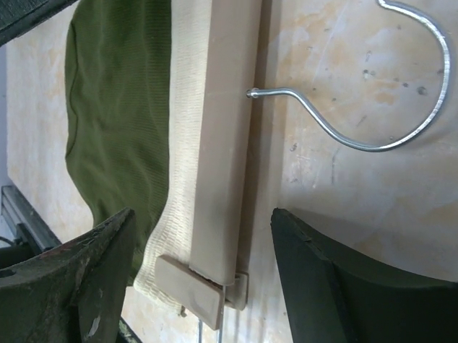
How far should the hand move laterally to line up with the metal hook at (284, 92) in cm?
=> 3.6 cm right.
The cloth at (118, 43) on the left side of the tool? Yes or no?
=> yes
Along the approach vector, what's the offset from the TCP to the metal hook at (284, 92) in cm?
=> Still 4.2 cm.
